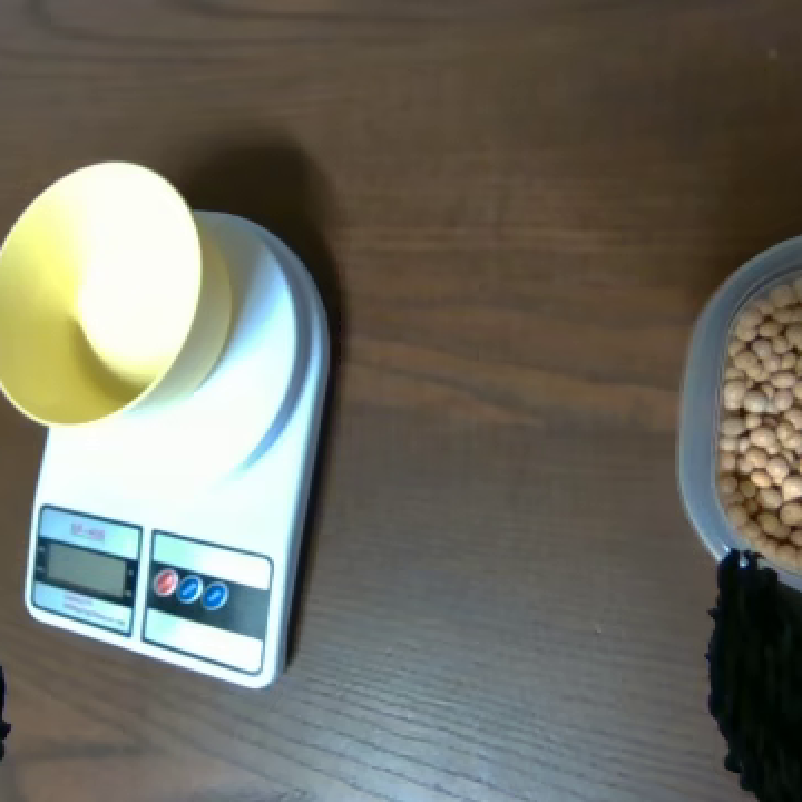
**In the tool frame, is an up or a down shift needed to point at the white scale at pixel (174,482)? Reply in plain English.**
To aim directly at the white scale at pixel (174,482), the end effector must shift, in its own frame, down.

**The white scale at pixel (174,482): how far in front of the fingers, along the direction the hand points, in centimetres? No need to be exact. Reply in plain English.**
The axial distance from the jaws to the white scale at pixel (174,482) is 23 cm.

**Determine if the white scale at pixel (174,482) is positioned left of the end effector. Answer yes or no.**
Yes

